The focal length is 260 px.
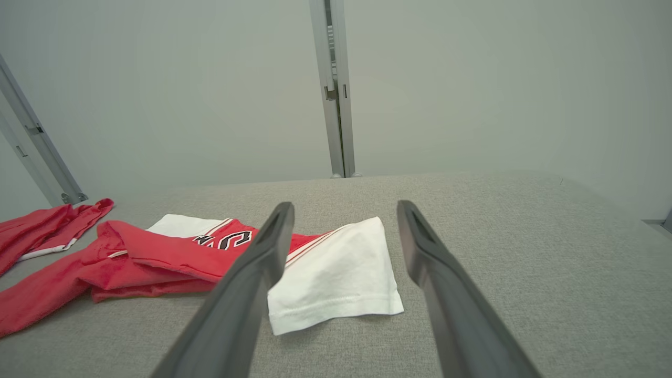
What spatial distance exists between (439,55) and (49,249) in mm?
852

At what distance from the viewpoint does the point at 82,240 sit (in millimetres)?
400

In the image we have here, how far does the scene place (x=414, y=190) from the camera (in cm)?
43.2

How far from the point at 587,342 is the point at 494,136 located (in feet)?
2.025

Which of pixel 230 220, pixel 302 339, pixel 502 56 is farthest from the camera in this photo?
pixel 502 56

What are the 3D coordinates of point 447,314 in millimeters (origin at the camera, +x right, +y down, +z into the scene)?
(29, 33, 67)

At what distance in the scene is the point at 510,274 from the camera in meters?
0.262

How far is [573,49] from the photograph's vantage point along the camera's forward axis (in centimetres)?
58.1

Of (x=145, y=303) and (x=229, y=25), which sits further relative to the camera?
(x=229, y=25)

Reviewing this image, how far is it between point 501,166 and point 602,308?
1.967ft

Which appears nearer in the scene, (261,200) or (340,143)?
(261,200)

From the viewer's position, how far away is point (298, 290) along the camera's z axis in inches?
8.85

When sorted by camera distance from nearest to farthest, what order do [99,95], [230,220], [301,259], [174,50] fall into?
[301,259] → [230,220] → [174,50] → [99,95]

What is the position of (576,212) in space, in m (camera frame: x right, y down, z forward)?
(0.328, 0.033, 0.344)

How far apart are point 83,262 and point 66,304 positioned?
5.1 centimetres

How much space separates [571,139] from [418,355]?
0.784 meters

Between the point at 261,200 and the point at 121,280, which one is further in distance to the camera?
the point at 261,200

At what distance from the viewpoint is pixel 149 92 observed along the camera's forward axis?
0.753 meters

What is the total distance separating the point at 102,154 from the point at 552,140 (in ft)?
4.613

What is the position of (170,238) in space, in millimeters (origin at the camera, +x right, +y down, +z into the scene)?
(-189, 58, 293)

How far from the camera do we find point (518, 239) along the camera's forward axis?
305mm

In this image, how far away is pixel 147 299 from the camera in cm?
28.0

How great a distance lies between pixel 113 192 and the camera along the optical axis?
94.4 cm
